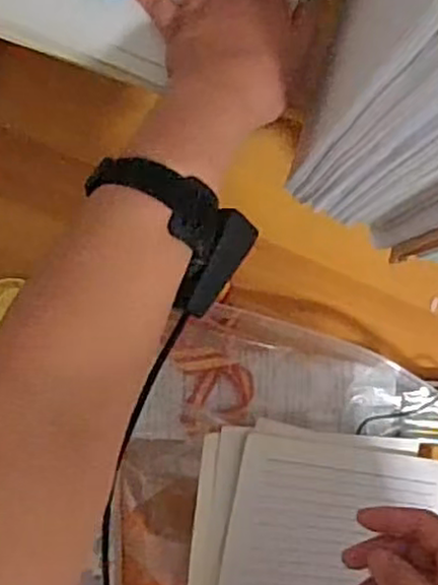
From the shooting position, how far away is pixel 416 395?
0.611 m

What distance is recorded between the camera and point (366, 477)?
595 millimetres

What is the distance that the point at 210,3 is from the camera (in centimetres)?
46.9

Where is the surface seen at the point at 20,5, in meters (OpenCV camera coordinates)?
(-0.135, -0.195, 0.499)

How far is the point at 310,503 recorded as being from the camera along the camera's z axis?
0.591 meters

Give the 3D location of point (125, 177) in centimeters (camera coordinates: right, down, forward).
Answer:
(-5.2, -6.3, 40.1)

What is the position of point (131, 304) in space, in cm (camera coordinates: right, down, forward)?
(-4.4, 0.6, 35.7)

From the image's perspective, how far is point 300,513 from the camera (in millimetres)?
589

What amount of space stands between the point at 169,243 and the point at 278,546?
32.0cm

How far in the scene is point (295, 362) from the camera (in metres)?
0.612

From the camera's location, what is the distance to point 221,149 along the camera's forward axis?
421 mm

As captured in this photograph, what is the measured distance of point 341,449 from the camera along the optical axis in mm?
594

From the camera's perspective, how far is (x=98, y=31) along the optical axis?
498 millimetres

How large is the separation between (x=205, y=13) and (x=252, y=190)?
0.887 feet
